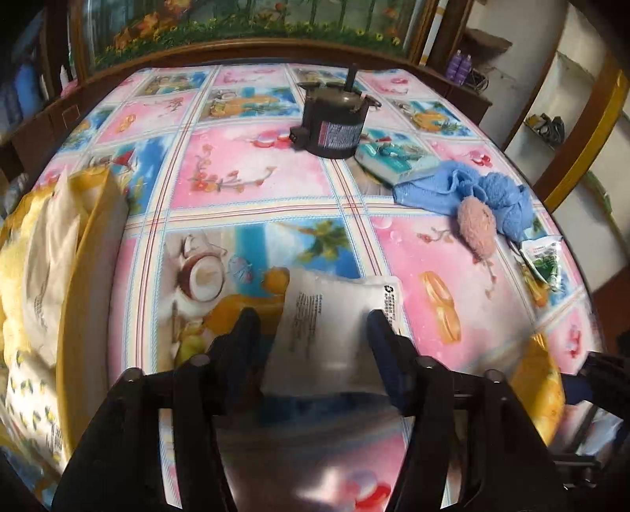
- the patterned tablecloth near 252,177 distance from viewpoint: 181 mm
- the pink plush near 477,224 depth value: 159 mm
- closer to viewer the flat white packet near 335,327 vs the blue towel near 473,193: the flat white packet
- depth of the teal tissue pack near 394,157: 187 mm
- camera-to-black motor near 335,122 distance: 174 mm
- closer one (point 377,274, point 419,104): point 377,274
